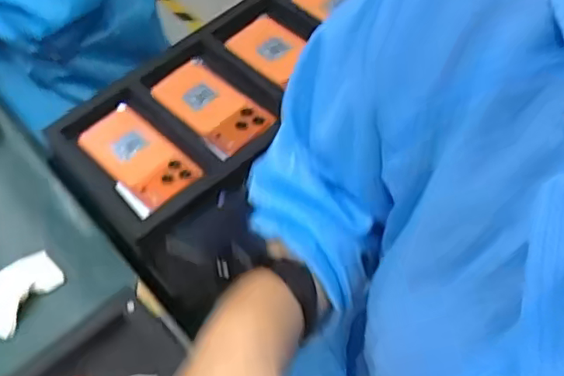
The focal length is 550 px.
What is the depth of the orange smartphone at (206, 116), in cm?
68.0
